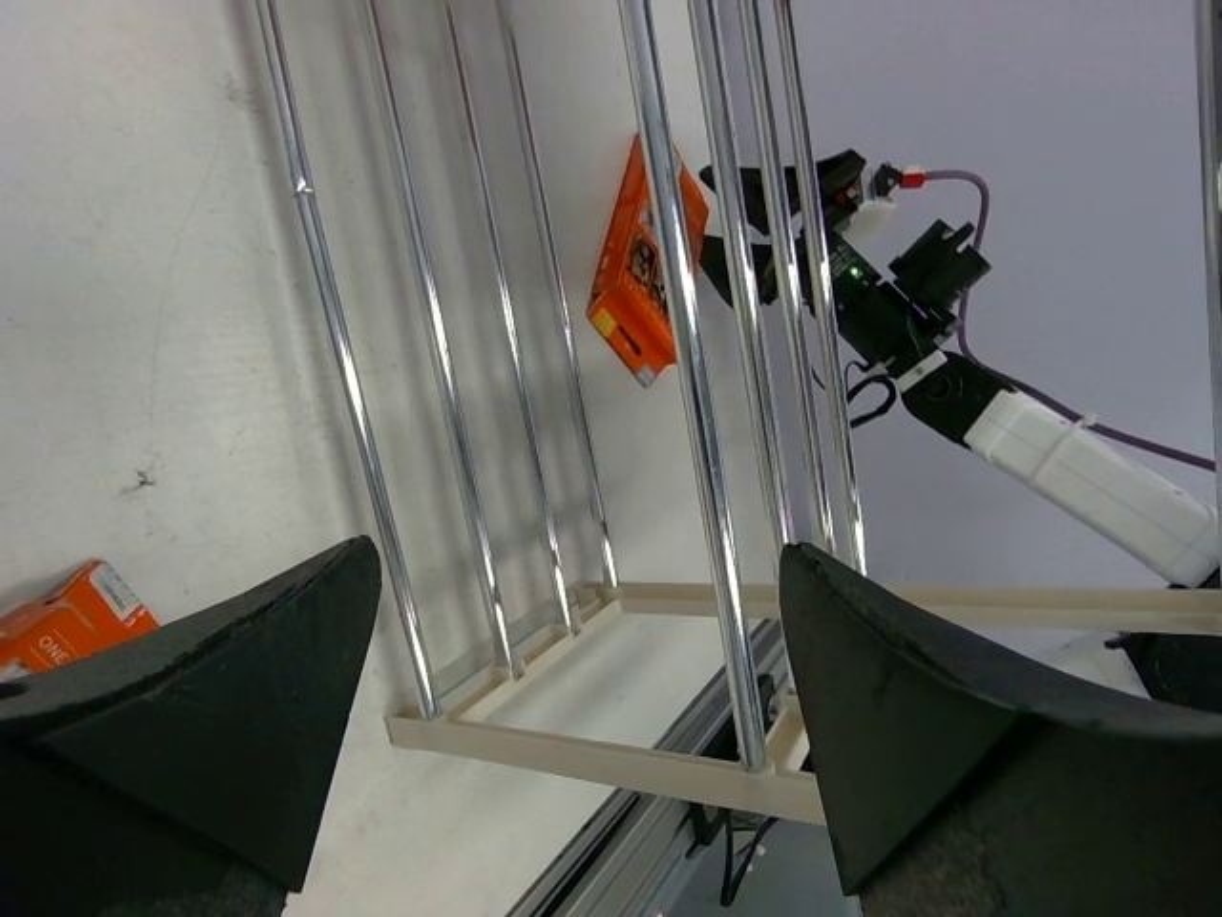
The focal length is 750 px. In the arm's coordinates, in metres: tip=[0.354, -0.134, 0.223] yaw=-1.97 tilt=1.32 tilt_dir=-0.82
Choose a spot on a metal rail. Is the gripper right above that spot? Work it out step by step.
Metal rail: pixel (312, 201)
Going straight down, the gripper lands at: (102, 576)
Error right in the picture: about 0.054 m
Error up in the picture: about 0.165 m
Picture right, in the arm's axes = (cos(yaw), sin(yaw)) = (cos(-1.97), sin(-1.97)) = (-0.389, -0.921)
Picture up, in the arm's axes = (-sin(yaw), cos(yaw)) = (0.921, -0.389)
Move = error right * picture right + error up * picture up = 0.054 * (-0.389, -0.921) + 0.165 * (0.921, -0.389) = (0.131, -0.114) m
Goal = tip + move = (0.354, -0.134) + (0.131, -0.114) = (0.485, -0.248) m
Distance to move = sqrt(0.131^2 + (-0.114)^2) = 0.174 m
Lined up (within 0.02 m)? 0.174 >= 0.02, so no
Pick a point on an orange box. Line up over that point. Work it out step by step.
Orange box: pixel (631, 314)
Going straight down, the gripper lands at: (102, 576)
Error right in the picture: about 0.322 m
Error up in the picture: about 0.210 m
Picture right, in the arm's axes = (cos(yaw), sin(yaw)) = (cos(-1.97), sin(-1.97)) = (-0.389, -0.921)
Picture up, in the arm's axes = (-sin(yaw), cos(yaw)) = (0.921, -0.389)
Move = error right * picture right + error up * picture up = 0.322 * (-0.389, -0.921) + 0.210 * (0.921, -0.389) = (0.068, -0.378) m
Goal = tip + move = (0.354, -0.134) + (0.068, -0.378) = (0.422, -0.512) m
Distance to move = sqrt(0.068^2 + (-0.378)^2) = 0.384 m
Lined up before the move (within 0.02 m)? 0.384 >= 0.02, so no
